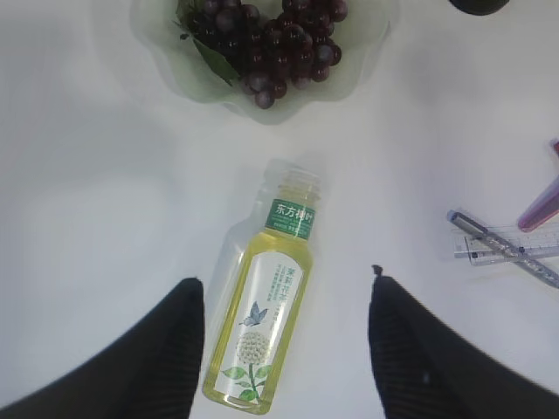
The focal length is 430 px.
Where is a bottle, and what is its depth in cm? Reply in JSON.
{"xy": [263, 335], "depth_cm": 34.7}
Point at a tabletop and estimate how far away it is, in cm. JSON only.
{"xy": [79, 193], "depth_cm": 41.0}
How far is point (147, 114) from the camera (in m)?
0.421
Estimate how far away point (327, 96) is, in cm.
40.4
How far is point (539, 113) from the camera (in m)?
0.443
